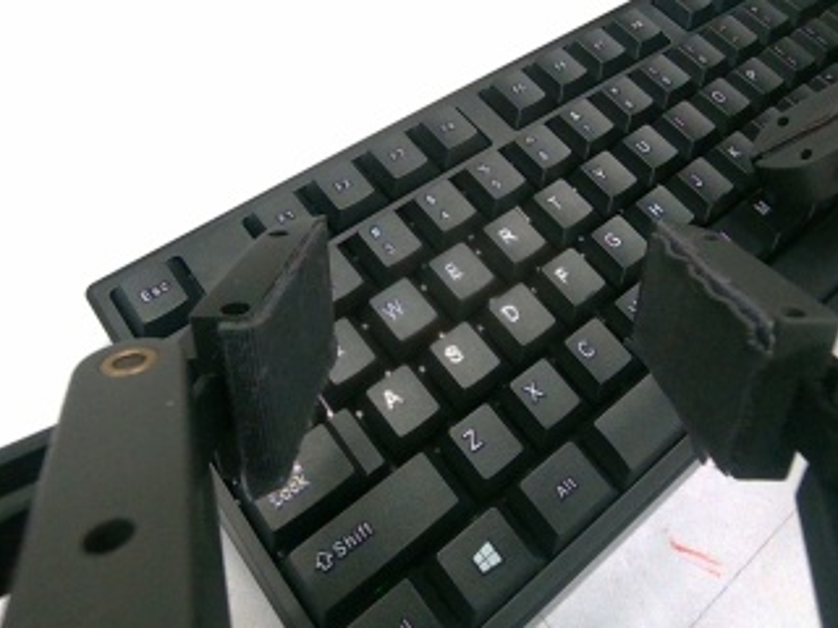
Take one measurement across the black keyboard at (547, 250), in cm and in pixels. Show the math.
Real size ≈ 13.1 cm
Edges: (461, 89), (672, 480)
Apparent size = sqrt((672 - 461)^2 + (480 - 89)^2) = 444 px
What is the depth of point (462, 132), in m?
0.170
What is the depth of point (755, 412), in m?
0.077
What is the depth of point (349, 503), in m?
0.127
